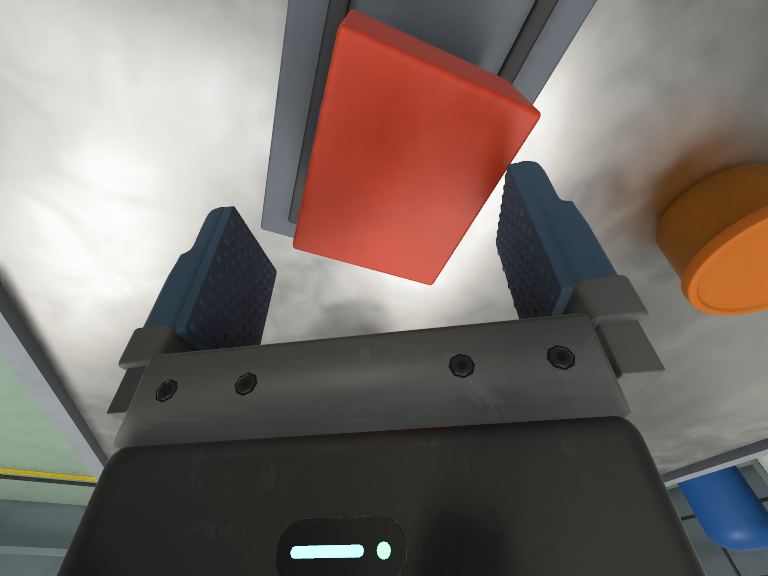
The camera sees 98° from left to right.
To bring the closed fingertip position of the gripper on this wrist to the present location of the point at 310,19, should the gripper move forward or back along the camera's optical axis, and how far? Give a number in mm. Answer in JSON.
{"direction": "forward", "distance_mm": 23}

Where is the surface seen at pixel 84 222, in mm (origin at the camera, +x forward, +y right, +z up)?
(273, -245, 54)

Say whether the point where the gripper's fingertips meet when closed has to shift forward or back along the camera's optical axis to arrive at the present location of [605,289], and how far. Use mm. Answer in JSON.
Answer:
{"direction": "back", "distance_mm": 56}

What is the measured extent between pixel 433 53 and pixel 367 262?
88mm

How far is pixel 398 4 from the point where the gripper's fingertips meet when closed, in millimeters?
105

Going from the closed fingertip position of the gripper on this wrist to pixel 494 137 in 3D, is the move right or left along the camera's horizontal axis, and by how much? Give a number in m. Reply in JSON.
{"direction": "right", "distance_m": 0.044}

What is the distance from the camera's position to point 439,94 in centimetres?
11.2

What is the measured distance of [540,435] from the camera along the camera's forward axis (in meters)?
0.05

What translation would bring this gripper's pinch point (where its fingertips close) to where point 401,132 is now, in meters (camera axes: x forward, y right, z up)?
(-0.009, 0.010, 0.032)

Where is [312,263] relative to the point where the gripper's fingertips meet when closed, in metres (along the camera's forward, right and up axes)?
(0.174, -0.061, -0.002)

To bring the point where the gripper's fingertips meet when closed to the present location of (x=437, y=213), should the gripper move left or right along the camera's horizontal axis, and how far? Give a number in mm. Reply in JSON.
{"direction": "right", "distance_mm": 27}

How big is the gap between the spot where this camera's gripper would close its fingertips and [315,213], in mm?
31

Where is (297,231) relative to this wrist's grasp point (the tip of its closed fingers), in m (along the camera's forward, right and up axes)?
(0.022, -0.035, 0.001)

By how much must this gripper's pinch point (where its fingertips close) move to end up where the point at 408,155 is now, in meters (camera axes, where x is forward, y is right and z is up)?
(-0.003, 0.013, 0.026)

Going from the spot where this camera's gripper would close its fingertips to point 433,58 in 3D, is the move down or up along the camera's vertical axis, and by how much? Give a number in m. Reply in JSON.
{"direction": "up", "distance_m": 0.055}

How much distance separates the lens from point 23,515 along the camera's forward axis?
13.568 ft

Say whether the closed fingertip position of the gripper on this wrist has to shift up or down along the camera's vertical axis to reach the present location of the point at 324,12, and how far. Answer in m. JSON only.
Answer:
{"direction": "up", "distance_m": 0.101}

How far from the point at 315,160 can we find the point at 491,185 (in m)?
0.07

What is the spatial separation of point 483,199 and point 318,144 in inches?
2.74

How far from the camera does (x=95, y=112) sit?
0.704 ft
